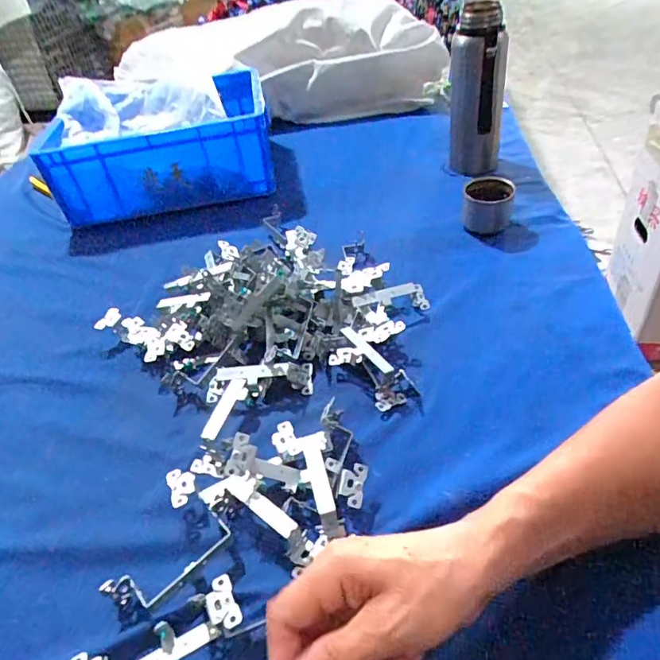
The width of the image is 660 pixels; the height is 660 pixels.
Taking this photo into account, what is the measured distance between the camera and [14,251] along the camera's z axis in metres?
0.705

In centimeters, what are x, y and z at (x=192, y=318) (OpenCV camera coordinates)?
(-14.5, -1.2, 51.8)

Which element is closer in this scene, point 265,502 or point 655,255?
point 265,502

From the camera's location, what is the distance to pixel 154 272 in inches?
24.14

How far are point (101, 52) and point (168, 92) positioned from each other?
193.3cm

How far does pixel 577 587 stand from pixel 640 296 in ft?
3.112

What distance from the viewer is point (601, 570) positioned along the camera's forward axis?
33.0 centimetres

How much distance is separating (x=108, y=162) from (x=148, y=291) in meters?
0.224

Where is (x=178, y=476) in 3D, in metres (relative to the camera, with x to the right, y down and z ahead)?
(-0.121, 0.117, 0.394)

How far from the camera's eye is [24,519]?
0.408 meters

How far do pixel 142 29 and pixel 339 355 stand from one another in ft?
7.566

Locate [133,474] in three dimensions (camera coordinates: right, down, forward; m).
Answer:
(-0.170, 0.125, 0.427)

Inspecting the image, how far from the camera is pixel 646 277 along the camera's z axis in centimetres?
107.3

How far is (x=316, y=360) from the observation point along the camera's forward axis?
0.482 metres

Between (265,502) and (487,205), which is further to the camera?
(487,205)

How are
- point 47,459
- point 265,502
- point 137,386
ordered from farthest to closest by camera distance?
1. point 137,386
2. point 47,459
3. point 265,502

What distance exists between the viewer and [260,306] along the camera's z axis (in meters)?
0.493

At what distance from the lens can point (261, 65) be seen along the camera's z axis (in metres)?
0.861

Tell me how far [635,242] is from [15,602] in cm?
127.1

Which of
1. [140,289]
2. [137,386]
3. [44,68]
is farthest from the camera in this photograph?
[44,68]

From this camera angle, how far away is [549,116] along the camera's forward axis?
6.748 feet

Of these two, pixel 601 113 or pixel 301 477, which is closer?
pixel 301 477

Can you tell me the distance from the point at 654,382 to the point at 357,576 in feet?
0.842
